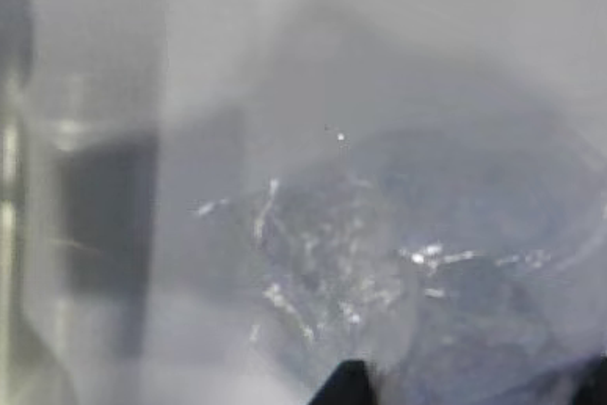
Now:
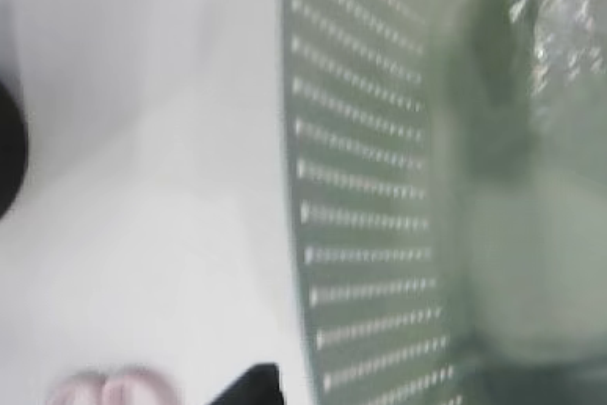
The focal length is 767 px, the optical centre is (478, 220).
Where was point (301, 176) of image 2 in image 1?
out of view
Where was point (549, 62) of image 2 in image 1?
out of view
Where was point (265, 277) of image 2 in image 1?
out of view
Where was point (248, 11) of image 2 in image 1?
out of view
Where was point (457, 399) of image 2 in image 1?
out of view
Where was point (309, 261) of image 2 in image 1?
out of view
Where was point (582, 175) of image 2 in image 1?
out of view
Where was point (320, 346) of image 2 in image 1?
out of view
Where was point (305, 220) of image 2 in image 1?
out of view
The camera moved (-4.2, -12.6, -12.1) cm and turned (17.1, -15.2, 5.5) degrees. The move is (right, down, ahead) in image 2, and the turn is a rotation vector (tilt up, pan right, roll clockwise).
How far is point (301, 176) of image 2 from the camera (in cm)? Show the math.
In image 1: out of view, so can't triangulate
Depth by eye: about 20.7 cm
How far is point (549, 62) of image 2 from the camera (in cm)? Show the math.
In image 1: out of view, so can't triangulate
Depth by eye: about 26.8 cm
